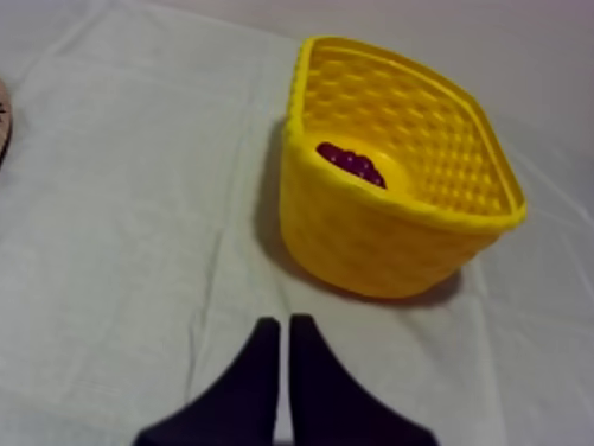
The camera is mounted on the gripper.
Of the yellow basket at (402, 244) and pixel (146, 102), which is a longer way from the camera? pixel (146, 102)
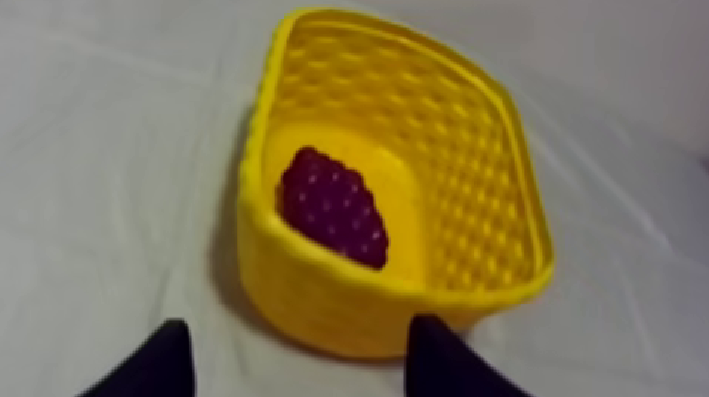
Of pixel (517, 54) and the yellow basket at (253, 147), which is a longer way from the camera? pixel (517, 54)
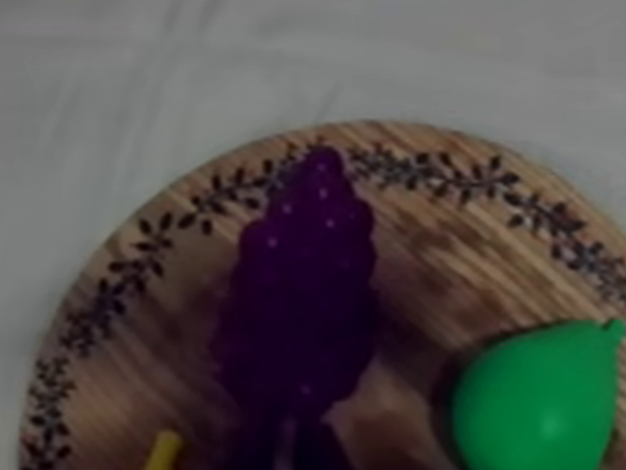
Of the green pear at (531, 407) and the round wooden board at (62, 437), which is a longer way from the camera? round wooden board
